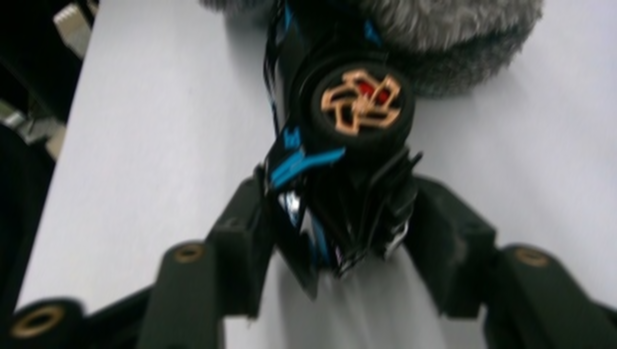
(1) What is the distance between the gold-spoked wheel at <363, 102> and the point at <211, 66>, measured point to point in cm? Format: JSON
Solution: {"answer_cm": 12.6}
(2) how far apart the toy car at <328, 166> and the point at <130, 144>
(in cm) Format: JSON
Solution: {"answer_cm": 12.1}
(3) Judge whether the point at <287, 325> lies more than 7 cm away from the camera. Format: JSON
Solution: {"answer": true}
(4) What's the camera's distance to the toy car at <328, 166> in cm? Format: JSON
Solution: {"answer_cm": 7.4}
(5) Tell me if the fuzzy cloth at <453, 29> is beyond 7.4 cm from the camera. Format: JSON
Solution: {"answer": true}
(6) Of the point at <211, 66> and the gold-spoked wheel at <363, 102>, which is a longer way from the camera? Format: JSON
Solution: {"answer": "point at <211, 66>"}
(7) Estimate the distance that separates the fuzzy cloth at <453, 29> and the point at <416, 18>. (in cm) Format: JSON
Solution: {"answer_cm": 1.5}
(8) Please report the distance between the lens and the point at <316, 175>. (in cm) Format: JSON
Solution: {"answer_cm": 7.6}
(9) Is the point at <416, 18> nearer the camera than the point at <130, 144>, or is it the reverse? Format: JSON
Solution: {"answer": "point at <416, 18>"}
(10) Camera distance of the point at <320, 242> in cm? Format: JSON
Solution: {"answer_cm": 8.5}
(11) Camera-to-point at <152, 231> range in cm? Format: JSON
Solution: {"answer_cm": 12.8}
